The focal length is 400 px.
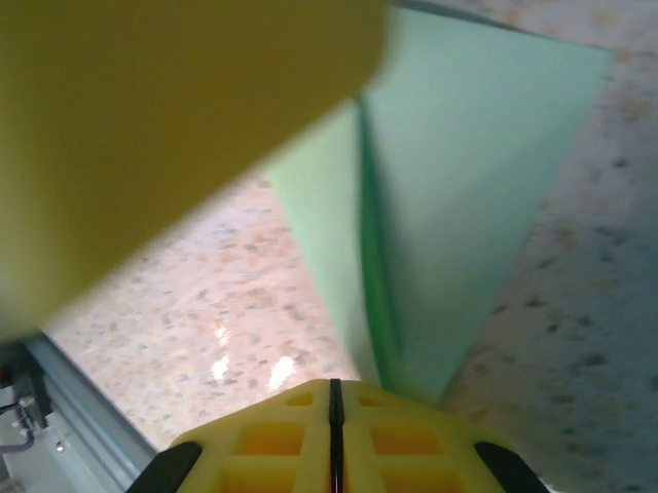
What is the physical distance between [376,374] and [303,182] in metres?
0.05

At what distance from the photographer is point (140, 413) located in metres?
0.21

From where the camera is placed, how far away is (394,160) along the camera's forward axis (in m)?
0.08

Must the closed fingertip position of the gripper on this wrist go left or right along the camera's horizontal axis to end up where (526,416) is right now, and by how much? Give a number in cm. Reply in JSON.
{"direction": "right", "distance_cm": 3.6}

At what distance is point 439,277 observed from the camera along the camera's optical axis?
7.9 centimetres

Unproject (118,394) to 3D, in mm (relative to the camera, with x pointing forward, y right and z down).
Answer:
(226, -120, 82)

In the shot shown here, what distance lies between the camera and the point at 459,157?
7.1 centimetres

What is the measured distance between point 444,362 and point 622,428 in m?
0.03

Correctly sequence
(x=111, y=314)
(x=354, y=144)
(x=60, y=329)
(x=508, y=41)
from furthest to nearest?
(x=60, y=329), (x=111, y=314), (x=354, y=144), (x=508, y=41)

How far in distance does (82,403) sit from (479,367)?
0.997ft

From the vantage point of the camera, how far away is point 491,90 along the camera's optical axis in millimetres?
64

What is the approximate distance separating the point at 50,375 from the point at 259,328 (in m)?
0.30

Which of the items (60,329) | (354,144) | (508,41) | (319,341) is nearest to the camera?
(508,41)

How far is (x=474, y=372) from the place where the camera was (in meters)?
0.08

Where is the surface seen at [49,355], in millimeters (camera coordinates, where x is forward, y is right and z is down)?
(311, -219, 82)

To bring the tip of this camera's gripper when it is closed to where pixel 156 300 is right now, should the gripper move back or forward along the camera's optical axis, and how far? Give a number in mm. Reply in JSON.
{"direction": "forward", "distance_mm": 69}

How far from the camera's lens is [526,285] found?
0.227ft

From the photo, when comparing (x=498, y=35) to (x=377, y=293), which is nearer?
(x=498, y=35)

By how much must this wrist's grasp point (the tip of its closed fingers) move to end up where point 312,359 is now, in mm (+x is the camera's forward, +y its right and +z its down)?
(18, -6, -5)

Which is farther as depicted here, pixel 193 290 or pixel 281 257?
pixel 193 290

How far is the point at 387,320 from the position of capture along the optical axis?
90mm

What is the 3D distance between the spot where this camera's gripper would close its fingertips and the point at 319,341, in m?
0.02

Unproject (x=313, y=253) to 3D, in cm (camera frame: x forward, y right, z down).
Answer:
(9.9, -0.4, 0.1)

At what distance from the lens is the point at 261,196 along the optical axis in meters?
0.10

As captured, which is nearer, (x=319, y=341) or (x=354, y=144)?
(x=354, y=144)

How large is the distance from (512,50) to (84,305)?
23.6cm

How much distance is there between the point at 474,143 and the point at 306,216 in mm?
43
